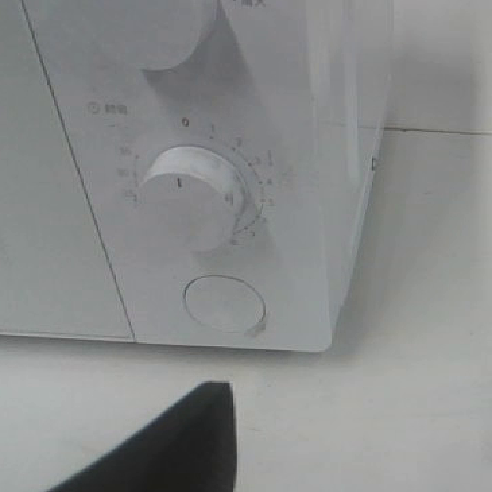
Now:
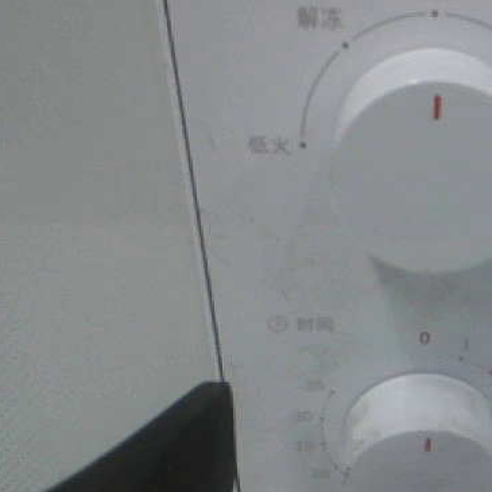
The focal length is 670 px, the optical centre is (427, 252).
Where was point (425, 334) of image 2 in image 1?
[185, 120]
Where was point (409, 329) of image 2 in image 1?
[173, 115]
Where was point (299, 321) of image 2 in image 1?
[106, 106]
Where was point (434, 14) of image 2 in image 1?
out of view
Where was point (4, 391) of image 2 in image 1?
out of view
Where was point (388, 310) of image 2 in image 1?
[158, 102]
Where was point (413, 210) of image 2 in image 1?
[132, 30]
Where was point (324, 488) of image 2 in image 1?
[148, 224]
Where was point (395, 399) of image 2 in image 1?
[167, 159]
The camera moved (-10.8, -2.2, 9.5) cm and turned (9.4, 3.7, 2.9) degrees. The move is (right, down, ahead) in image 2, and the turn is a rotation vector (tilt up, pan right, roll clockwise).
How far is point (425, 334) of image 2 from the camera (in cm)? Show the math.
In image 1: (185, 120)
Lens distortion: small
Corrected for the turn = (185, 120) rotated by (-9.4, -3.7, -2.9) degrees = (136, 243)
Shift in x = 136 - 425 = -289 px
Pixels from centre = 136 - 427 = -291 px
Depth = (focal length × move right - pixels from centre × move ahead) / shift = (670 × (-10.8) - (-291) × 9.5) / (-289) = (-7236 - (-2764.5)) / (-289) = -4471.5 / (-289) = 15.5 cm
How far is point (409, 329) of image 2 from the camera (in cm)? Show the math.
In image 1: (173, 115)
Lens distortion: small
Corrected for the turn = (173, 115) rotated by (-9.4, -3.7, -2.9) degrees = (123, 239)
Shift in x = 123 - 409 = -286 px
Pixels from centre = 123 - 427 = -304 px
Depth = (focal length × move right - pixels from centre × move ahead) / shift = (670 × (-10.8) - (-304) × 9.5) / (-286) = (-7236 - (-2888)) / (-286) = -4348 / (-286) = 15.2 cm
